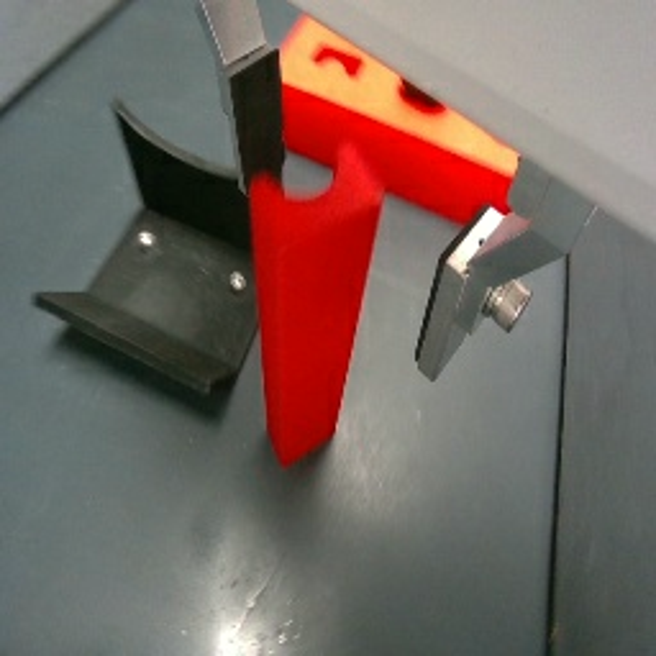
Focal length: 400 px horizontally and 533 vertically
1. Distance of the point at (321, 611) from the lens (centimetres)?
21.1 cm
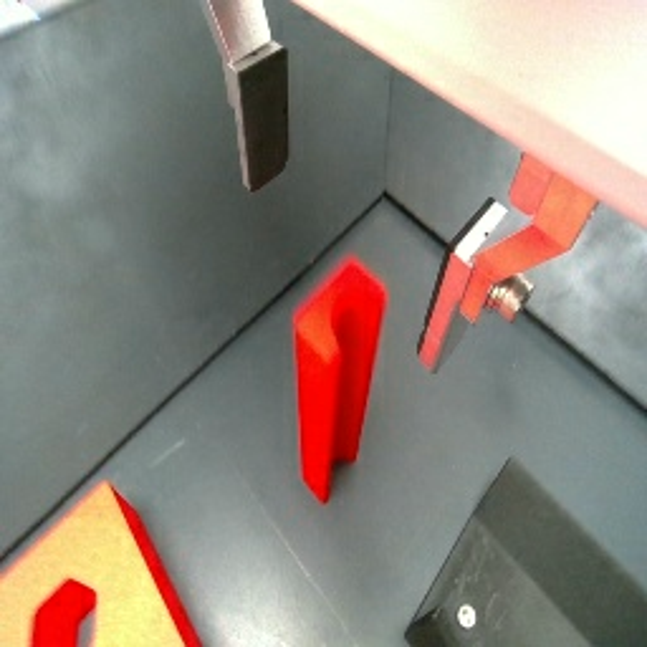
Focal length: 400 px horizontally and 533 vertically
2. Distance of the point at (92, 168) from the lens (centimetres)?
27.5 cm
